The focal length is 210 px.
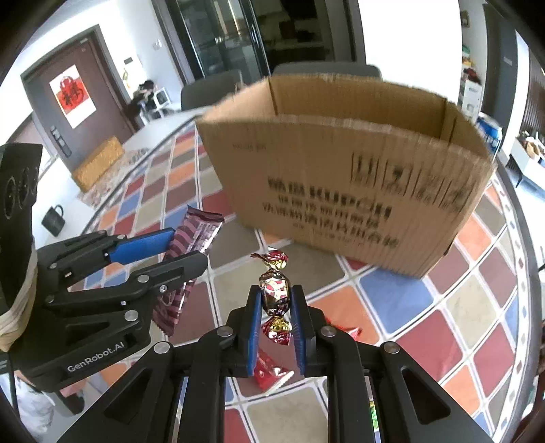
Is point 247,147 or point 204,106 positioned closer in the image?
point 247,147

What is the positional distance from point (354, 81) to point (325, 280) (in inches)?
8.86

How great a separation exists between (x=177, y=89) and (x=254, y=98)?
2.02 meters

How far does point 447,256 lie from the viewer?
0.19m

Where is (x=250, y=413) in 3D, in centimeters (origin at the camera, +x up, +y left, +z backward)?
(-16.7, 2.3, -14.4)

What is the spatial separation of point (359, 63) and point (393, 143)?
2.020 feet

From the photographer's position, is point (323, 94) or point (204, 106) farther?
point (204, 106)

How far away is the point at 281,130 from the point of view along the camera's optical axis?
0.409 feet

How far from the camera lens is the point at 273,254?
12.9cm

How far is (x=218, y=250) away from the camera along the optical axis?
0.26 meters

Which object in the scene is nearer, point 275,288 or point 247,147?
point 275,288

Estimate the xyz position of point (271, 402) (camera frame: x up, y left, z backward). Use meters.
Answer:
(-0.154, 0.003, -0.148)

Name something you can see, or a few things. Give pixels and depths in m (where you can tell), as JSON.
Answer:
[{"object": "candy", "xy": [275, 294], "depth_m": 0.110}, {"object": "worktop", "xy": [477, 306]}, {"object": "box", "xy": [341, 184], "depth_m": 0.138}]

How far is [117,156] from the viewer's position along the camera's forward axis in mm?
668

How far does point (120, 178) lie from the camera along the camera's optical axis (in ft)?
1.70

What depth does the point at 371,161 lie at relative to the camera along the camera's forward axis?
11.1cm

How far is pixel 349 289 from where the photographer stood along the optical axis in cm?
19.9

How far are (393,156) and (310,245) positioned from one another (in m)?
0.15
